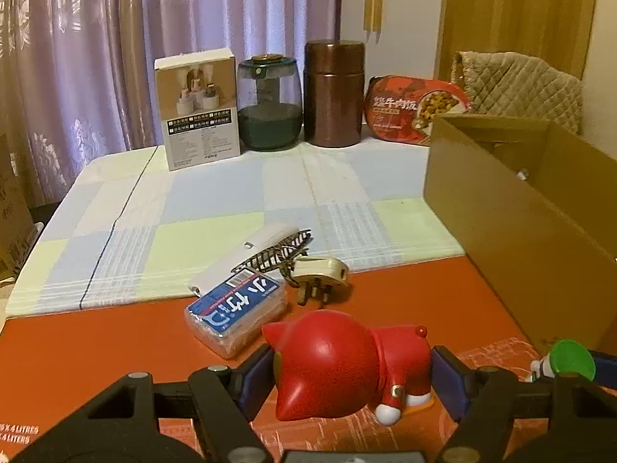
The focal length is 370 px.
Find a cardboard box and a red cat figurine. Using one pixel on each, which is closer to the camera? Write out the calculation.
Cardboard box: at (588, 255), depth ≈ 23.5 cm
Red cat figurine: at (335, 366), depth ≈ 12.5 cm
Depths: 12.5 < 23.5
Closer: red cat figurine
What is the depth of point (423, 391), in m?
0.14
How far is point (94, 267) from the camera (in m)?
0.37
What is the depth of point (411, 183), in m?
0.56
